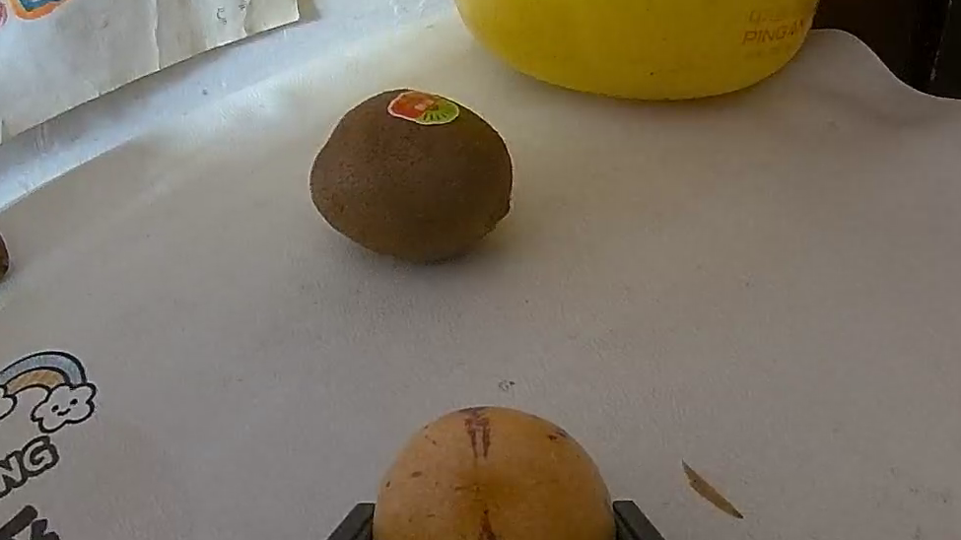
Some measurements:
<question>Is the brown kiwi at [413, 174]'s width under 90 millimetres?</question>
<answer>yes</answer>
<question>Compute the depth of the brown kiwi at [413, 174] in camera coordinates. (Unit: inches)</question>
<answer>8.4 inches</answer>
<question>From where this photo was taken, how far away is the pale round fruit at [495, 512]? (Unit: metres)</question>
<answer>0.110 metres</answer>
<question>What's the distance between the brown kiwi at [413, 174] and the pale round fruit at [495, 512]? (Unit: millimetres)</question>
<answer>130 millimetres</answer>
